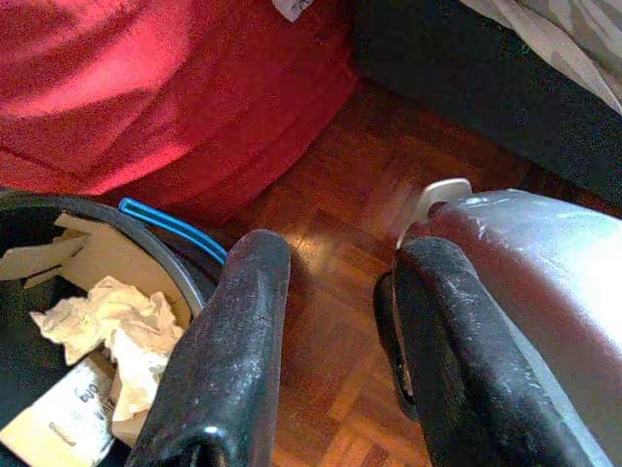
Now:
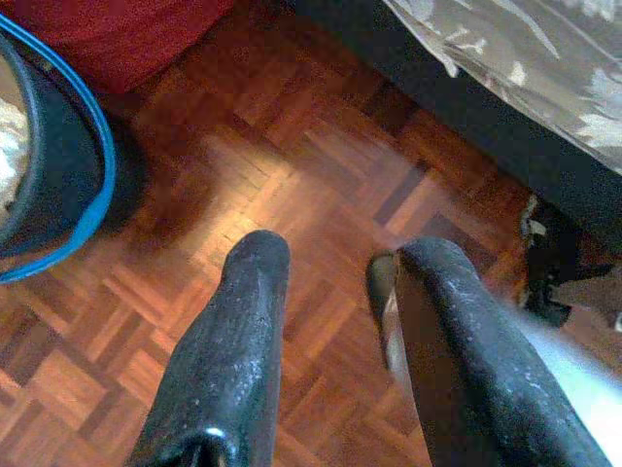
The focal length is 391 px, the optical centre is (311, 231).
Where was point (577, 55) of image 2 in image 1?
out of view
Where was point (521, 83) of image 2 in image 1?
out of view
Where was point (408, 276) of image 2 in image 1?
on the gripper
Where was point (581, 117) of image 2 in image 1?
out of view
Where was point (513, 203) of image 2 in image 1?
out of view
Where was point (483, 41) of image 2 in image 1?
out of view
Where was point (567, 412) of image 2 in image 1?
on the gripper
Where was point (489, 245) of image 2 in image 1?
out of view
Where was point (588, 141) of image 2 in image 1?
out of view
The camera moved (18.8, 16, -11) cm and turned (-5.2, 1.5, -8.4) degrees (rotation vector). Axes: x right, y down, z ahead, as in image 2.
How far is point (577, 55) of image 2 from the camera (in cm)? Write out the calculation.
In image 1: out of view, so can't triangulate
Depth by eye: about 30.2 cm
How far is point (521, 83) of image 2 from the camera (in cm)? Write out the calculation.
In image 1: out of view, so can't triangulate
Depth by eye: about 36.0 cm
